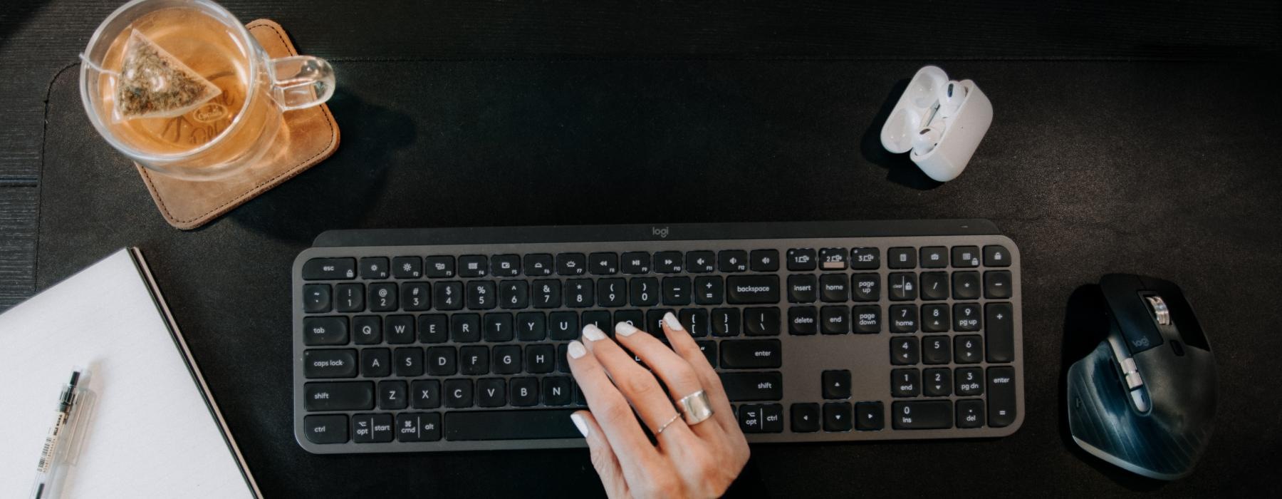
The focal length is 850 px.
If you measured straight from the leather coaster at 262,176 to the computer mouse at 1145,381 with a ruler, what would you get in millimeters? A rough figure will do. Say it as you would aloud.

five hundred twenty-eight millimetres

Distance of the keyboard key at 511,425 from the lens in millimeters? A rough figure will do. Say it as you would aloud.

four hundred ninety-seven millimetres

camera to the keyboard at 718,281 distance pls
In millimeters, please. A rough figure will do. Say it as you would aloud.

five hundred one millimetres

